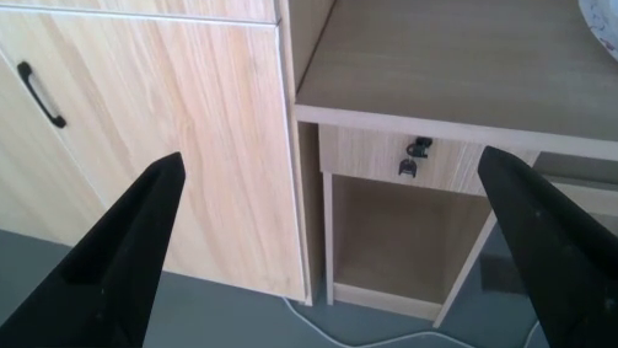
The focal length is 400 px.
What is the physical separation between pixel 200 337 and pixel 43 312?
1.10 m

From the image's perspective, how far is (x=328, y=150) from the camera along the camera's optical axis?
599 millimetres

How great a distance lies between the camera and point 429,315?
1.03m

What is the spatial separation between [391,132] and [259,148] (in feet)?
0.65

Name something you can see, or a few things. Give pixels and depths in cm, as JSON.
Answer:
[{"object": "cabinet door", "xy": [145, 135], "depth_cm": 65.9}]

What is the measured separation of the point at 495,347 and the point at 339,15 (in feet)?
2.89

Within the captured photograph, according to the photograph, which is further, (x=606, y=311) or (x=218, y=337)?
(x=218, y=337)

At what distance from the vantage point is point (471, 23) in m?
0.64

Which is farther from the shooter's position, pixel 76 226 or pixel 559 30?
pixel 76 226

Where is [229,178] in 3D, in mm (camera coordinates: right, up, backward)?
(-140, -9, -697)

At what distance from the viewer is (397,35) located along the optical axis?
2.057 ft

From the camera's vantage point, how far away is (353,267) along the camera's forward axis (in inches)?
40.09

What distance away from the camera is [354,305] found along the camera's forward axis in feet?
3.56

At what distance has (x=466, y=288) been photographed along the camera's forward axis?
1.10 meters

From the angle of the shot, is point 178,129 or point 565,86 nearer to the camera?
point 565,86

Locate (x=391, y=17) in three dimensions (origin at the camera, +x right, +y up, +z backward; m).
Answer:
(0.132, 0.252, -0.659)

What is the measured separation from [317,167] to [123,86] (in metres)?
0.34

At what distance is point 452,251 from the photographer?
912 mm
